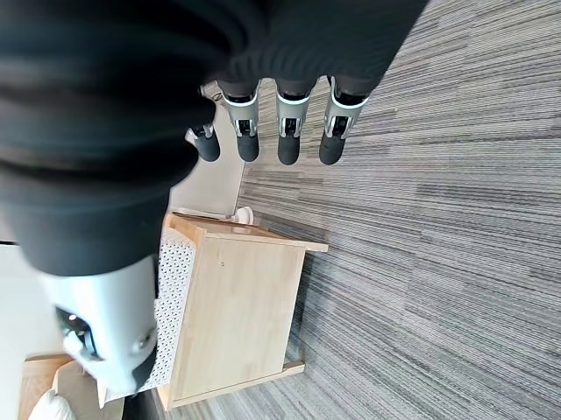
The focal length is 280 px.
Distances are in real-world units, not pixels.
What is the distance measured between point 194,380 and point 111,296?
28.14 inches

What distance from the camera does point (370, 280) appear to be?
28.83 inches

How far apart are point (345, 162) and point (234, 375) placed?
68.4cm

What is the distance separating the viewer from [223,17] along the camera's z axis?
54 mm

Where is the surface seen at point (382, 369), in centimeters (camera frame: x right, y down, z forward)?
(27.6, 35.6, 67.7)

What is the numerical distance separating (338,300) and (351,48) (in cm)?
79.9

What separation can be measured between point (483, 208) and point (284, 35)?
25.49 inches

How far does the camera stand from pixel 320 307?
0.86 meters

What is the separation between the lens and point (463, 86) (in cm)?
61.1

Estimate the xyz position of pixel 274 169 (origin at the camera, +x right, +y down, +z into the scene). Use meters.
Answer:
(0.026, -0.227, 1.153)

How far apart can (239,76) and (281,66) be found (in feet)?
0.04

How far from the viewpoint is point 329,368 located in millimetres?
803

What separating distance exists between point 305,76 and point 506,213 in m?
0.62

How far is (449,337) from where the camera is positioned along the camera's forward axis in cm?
57.2

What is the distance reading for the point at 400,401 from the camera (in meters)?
0.63

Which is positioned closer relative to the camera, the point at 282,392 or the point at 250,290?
the point at 250,290

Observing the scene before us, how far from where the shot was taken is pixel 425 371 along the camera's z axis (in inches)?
23.65

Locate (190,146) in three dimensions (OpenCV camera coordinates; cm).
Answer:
(-1.9, -1.9, 6.8)

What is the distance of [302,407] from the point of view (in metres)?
0.86

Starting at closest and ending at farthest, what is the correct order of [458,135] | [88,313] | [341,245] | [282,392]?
[88,313] → [458,135] → [341,245] → [282,392]

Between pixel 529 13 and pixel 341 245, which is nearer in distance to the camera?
pixel 529 13

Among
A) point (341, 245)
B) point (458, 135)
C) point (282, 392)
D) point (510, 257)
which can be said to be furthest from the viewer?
point (282, 392)

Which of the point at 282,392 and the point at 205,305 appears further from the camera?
the point at 282,392
